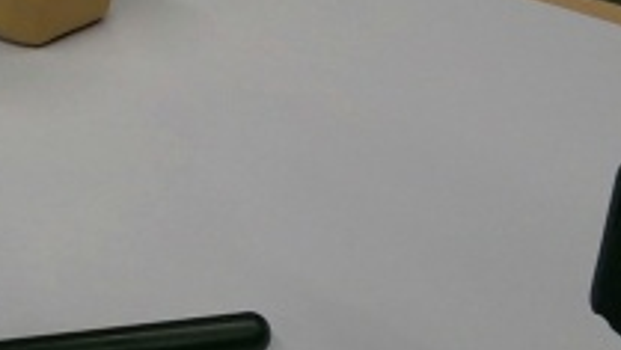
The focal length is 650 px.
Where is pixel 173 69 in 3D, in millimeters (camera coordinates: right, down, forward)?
(-61, -47, 281)

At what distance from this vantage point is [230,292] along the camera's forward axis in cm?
19.0

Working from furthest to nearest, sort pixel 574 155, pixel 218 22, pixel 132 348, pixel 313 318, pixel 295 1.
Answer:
pixel 295 1 → pixel 218 22 → pixel 574 155 → pixel 313 318 → pixel 132 348

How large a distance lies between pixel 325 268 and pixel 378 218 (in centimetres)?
3.3

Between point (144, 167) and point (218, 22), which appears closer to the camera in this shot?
point (144, 167)

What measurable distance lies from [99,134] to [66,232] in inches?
2.10

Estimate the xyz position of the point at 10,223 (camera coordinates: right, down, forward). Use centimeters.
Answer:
(-9.5, 1.6, 19.5)

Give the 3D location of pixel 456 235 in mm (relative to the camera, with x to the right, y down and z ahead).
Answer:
(48, 20, 226)

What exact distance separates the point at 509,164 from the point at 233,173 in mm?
109

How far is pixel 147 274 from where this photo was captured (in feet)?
0.622

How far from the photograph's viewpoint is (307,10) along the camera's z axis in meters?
0.348

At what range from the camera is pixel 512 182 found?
0.837 ft

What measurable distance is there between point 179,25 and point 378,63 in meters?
0.099

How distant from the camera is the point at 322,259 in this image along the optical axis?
206 millimetres

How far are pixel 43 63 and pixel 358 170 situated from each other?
144 millimetres

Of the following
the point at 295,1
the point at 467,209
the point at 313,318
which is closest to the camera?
the point at 313,318

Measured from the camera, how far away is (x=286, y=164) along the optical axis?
0.791ft

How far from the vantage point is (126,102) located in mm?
256

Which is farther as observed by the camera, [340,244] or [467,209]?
[467,209]

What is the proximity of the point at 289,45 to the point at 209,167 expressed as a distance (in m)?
0.104

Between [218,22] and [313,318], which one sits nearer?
[313,318]

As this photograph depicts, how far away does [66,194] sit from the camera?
0.210m

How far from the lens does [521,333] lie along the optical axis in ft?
0.646
